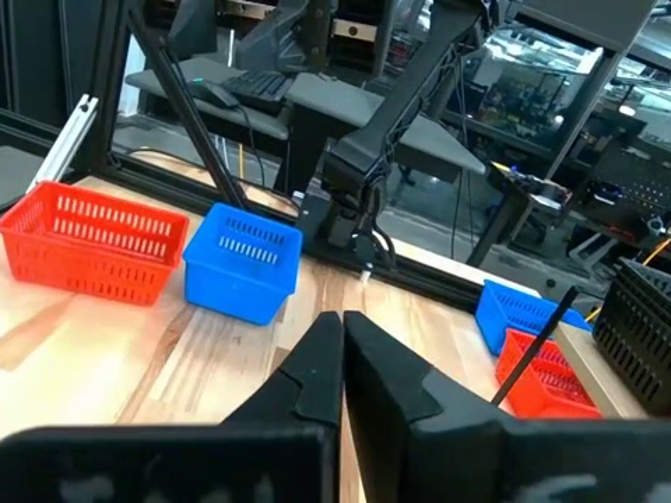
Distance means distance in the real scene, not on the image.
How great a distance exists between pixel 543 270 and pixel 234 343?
3524mm

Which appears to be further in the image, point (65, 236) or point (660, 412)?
point (65, 236)

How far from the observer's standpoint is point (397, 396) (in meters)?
0.066

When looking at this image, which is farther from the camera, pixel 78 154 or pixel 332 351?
pixel 78 154

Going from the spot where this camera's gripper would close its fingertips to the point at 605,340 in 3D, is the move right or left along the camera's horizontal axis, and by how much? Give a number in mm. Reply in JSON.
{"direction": "right", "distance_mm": 198}

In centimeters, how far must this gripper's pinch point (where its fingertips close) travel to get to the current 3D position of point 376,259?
56.5

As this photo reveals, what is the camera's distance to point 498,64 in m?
3.610

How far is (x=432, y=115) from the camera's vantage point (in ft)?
4.752

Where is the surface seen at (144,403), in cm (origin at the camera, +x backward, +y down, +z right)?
(-33.1, 11.5, -14.5)

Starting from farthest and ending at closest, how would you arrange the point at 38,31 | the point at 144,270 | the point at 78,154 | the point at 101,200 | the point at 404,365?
the point at 38,31, the point at 78,154, the point at 101,200, the point at 144,270, the point at 404,365

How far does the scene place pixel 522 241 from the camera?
149.23 inches

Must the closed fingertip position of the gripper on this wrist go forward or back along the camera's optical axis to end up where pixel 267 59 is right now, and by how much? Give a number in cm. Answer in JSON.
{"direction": "forward", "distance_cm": 17.3}

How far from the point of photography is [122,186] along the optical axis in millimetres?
615

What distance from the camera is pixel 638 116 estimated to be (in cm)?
348.0

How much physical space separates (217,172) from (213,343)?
27.8 centimetres

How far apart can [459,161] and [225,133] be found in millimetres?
506

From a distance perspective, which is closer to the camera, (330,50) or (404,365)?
(404,365)

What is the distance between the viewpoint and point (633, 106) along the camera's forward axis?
3.472 m

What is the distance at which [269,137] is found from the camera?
97.3 centimetres

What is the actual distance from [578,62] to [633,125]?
2.034ft

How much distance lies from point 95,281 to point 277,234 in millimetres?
227

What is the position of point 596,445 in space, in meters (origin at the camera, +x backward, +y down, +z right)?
(-0.036, 0.015, 0.020)

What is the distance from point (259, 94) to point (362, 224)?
58.1 cm

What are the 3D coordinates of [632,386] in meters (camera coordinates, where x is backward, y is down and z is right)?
(-0.316, 0.090, 0.198)

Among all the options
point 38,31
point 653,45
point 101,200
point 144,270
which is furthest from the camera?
point 653,45

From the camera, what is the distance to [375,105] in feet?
3.713

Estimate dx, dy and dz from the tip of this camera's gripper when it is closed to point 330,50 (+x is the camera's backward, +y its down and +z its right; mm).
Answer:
(-185, -149, -6)
